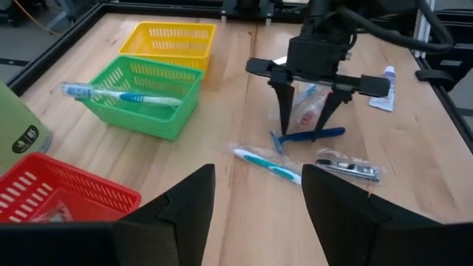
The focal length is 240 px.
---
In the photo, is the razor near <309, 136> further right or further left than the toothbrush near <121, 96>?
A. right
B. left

A

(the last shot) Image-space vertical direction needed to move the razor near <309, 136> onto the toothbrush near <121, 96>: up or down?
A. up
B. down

A

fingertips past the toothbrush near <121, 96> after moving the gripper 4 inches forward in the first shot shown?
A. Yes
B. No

B

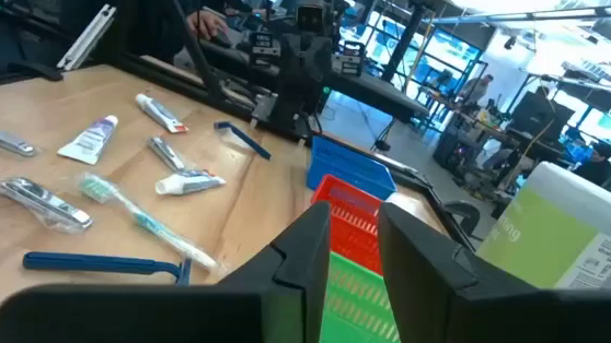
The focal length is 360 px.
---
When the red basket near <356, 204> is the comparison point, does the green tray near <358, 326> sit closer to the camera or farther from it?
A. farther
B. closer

B

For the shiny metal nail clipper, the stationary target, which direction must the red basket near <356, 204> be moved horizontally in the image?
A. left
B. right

A

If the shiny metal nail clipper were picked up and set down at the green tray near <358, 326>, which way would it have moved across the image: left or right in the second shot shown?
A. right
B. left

A

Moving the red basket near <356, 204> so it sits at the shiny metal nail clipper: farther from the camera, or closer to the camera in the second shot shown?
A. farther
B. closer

B

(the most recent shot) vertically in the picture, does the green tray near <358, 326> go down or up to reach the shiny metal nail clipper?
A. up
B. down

A

